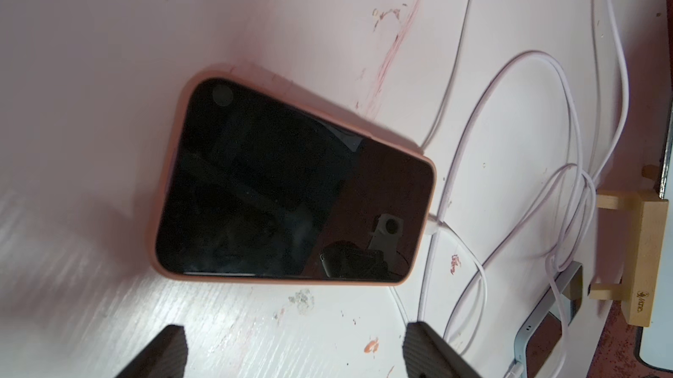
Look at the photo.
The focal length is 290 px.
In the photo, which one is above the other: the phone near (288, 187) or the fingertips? the phone near (288, 187)
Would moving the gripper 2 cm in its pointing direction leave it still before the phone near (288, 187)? yes
